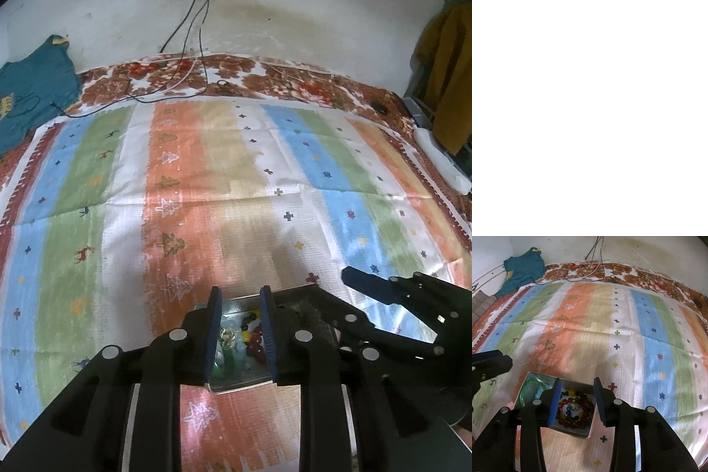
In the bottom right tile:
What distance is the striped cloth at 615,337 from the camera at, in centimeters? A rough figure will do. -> 32 centimeters
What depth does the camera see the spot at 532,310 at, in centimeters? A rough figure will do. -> 41 centimeters
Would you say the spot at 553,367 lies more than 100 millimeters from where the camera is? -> yep
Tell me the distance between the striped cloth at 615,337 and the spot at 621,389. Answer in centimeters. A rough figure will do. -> 15 centimeters
